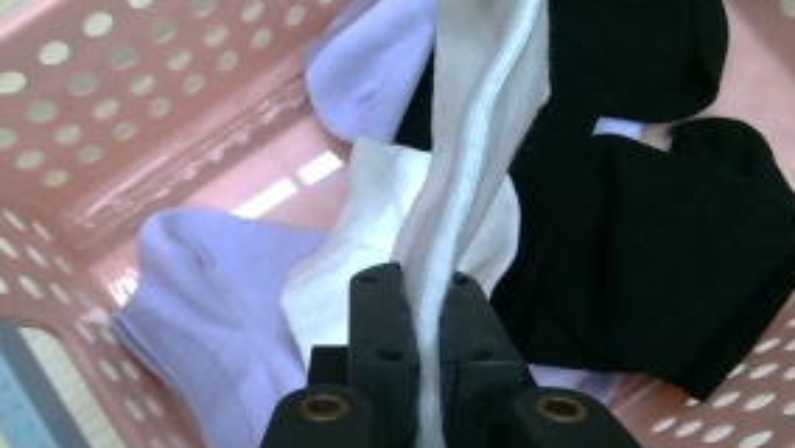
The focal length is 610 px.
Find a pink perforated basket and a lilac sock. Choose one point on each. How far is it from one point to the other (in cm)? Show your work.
Pink perforated basket: at (116, 110), depth ≈ 20.7 cm
Lilac sock: at (202, 329), depth ≈ 22.4 cm
Gap across the image ≈ 7.9 cm
Depth gap = 22.4 - 20.7 = 1.7 cm
Distance = √(gap across the image² + depth gap²) = √(7.9² + 1.7²) = 8.1 cm
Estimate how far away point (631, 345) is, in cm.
19.4
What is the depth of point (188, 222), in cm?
22.6
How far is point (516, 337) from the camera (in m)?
0.205
